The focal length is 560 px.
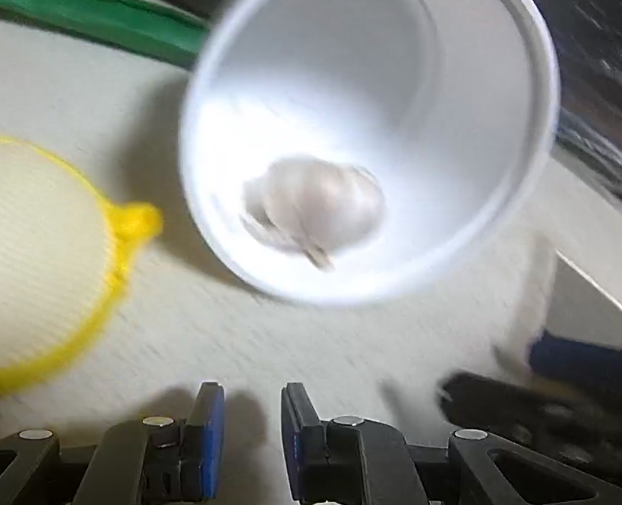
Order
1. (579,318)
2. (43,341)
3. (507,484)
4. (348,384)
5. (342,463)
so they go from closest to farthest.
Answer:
(507,484), (342,463), (43,341), (348,384), (579,318)

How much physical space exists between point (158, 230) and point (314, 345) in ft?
0.258

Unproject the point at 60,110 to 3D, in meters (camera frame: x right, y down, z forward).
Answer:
(-0.123, -0.072, 0.251)

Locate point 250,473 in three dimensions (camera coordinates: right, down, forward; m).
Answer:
(-0.018, 0.070, 0.167)

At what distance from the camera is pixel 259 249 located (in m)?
0.226

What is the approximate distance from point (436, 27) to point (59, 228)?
168 mm

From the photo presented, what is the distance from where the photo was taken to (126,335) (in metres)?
0.185

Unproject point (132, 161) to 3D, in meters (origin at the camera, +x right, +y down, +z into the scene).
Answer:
(-0.082, -0.042, 0.246)

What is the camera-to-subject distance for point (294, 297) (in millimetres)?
222

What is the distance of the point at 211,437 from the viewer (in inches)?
4.12

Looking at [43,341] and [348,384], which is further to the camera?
[348,384]

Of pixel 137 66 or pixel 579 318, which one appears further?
pixel 579 318

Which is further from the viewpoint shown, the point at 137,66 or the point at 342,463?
the point at 137,66

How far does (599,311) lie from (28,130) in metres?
0.369

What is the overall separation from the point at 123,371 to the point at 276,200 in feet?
0.310

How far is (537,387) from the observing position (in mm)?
248

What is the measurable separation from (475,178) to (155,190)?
0.471ft

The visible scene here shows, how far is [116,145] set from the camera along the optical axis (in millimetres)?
250

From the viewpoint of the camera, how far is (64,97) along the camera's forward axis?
25.9 centimetres

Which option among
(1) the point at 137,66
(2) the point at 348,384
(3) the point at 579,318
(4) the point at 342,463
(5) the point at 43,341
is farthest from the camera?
(3) the point at 579,318

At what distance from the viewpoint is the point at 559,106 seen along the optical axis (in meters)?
0.444

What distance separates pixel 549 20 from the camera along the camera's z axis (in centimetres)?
41.8

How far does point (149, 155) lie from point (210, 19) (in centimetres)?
16.9
